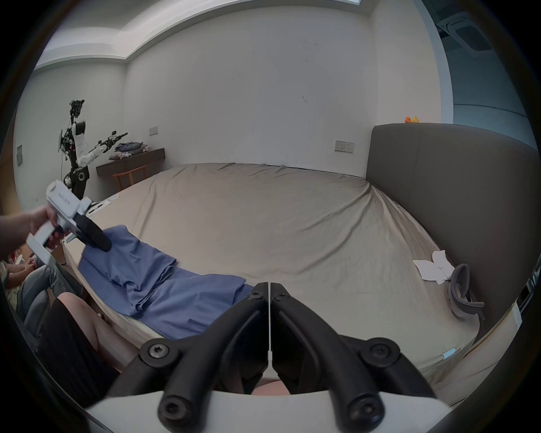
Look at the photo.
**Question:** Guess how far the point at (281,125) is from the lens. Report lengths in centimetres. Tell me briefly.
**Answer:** It's roughly 128.6 cm from the lens.

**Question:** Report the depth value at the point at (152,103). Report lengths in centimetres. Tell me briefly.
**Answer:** Close to 129.5 cm.

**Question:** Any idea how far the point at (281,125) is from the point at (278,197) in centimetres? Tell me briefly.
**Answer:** Looks like 88.7 cm.

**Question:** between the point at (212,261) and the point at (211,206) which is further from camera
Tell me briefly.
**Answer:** The point at (211,206) is further.

